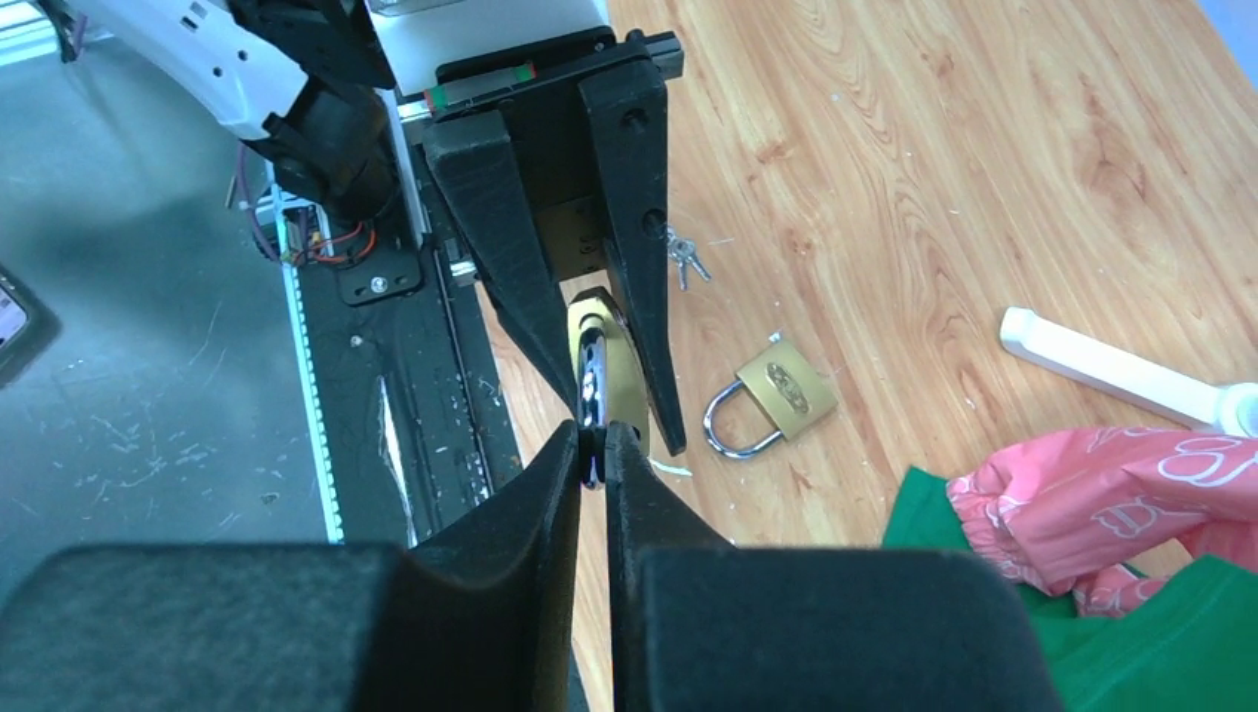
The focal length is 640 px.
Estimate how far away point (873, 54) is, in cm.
58.0
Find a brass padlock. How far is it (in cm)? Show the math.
Position in the image: (784, 384)
Edge pixels: (712, 446), (813, 368)
Apparent size = √((813 - 712)² + (446 - 368)²) = 128 px
Physical size ≈ 10.0 cm
Distance from the camera = focal length × physical size / apparent size = 640 × 10.0 / 128 = 50.0 cm
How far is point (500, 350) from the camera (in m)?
0.526
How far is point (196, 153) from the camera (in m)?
0.583
